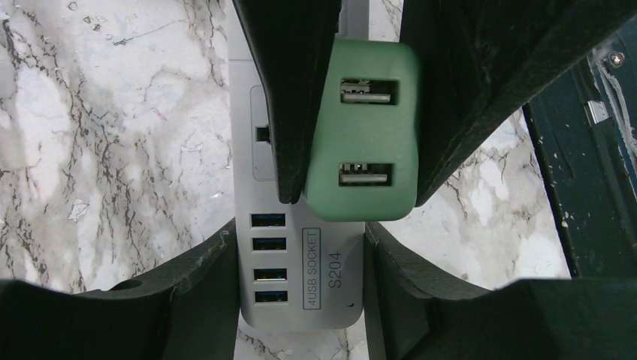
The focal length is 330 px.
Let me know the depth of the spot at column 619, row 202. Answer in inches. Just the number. 8.5
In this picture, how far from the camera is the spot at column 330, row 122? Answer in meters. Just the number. 0.068
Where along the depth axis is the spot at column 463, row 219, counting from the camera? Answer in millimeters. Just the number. 198
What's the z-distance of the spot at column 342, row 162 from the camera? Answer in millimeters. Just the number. 70
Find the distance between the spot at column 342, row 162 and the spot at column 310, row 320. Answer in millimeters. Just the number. 78
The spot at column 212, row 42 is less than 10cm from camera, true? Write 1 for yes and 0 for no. 0
